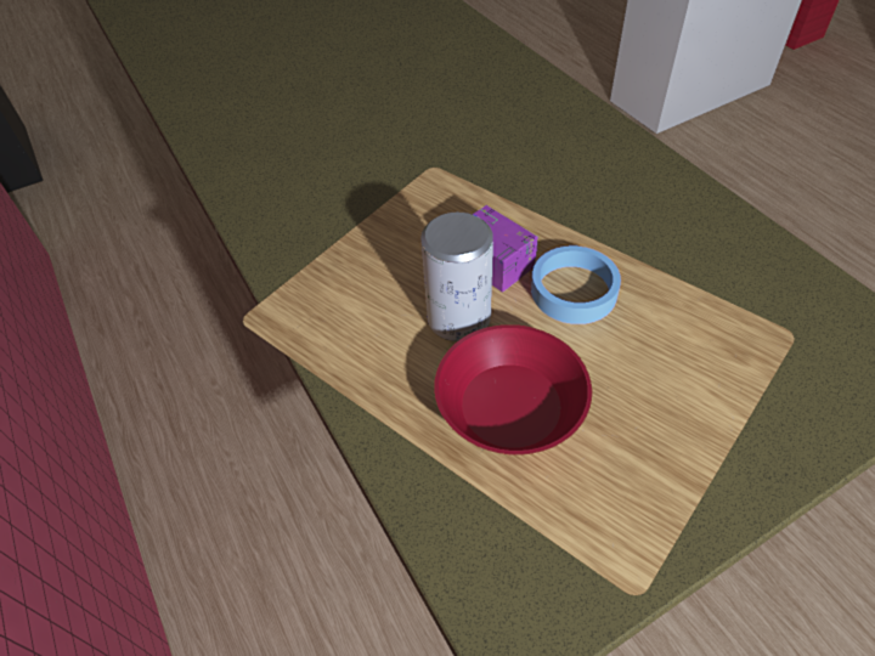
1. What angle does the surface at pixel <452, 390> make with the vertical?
about 34°
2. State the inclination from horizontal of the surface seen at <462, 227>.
about 0°
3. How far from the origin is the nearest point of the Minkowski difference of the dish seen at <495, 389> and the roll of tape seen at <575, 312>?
about 5.2 cm
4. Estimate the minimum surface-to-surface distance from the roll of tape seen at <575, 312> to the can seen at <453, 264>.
about 5.1 cm
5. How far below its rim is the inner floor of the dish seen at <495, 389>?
about 3.2 cm
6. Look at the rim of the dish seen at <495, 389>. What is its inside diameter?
about 13.3 cm
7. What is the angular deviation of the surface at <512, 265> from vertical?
about 1°
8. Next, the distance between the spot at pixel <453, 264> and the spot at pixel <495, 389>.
about 13.0 cm
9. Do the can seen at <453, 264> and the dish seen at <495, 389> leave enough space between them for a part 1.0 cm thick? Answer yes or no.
yes
